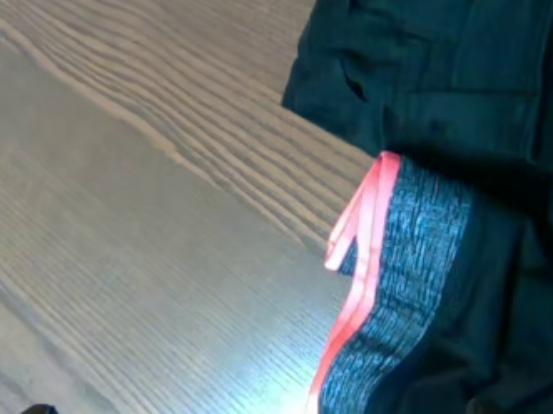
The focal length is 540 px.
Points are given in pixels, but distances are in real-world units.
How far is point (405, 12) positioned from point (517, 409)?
218 millimetres

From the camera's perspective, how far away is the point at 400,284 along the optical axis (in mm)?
271

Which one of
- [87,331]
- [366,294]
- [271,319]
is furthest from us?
[87,331]

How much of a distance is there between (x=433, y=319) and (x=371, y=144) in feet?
0.373

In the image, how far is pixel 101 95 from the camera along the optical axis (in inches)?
17.56

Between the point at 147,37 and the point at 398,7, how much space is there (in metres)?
0.218

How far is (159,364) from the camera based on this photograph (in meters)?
0.405

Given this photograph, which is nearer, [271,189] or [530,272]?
[530,272]

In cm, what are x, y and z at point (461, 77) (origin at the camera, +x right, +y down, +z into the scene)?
(9.2, -6.4, 27.9)

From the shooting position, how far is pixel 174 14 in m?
0.429

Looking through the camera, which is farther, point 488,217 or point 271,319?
point 271,319

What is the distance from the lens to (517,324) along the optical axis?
0.941ft

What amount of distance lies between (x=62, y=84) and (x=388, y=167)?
312 millimetres

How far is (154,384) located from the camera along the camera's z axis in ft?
1.328

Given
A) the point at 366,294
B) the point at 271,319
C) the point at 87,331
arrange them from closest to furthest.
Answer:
the point at 366,294 < the point at 271,319 < the point at 87,331

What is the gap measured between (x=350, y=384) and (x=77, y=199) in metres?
0.284

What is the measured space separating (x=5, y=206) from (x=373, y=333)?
357 millimetres

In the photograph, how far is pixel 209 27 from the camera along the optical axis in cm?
41.8

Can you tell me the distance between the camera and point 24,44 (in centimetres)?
48.1

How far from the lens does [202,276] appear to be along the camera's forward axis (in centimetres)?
39.9

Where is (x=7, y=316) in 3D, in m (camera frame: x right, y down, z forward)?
(-0.236, 0.096, 0.459)

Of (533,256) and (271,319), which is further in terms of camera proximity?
(271,319)

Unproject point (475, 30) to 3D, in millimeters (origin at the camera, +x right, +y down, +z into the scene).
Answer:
(100, -89, 284)
